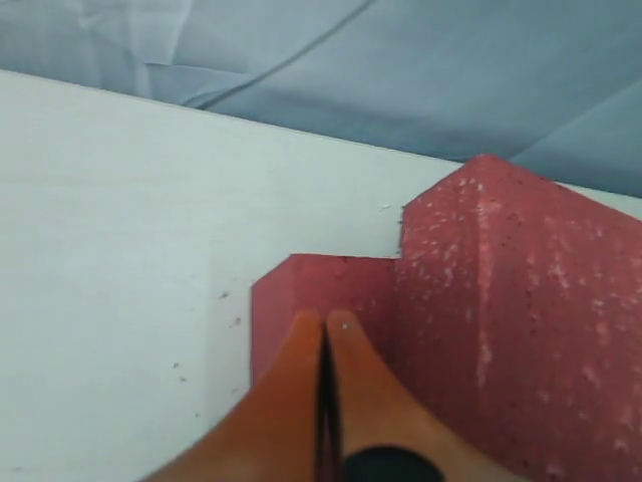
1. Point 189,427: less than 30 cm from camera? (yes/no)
yes
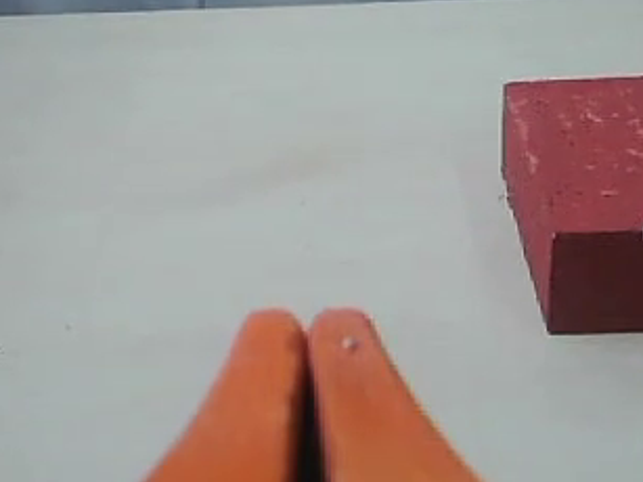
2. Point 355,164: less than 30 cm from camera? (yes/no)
no
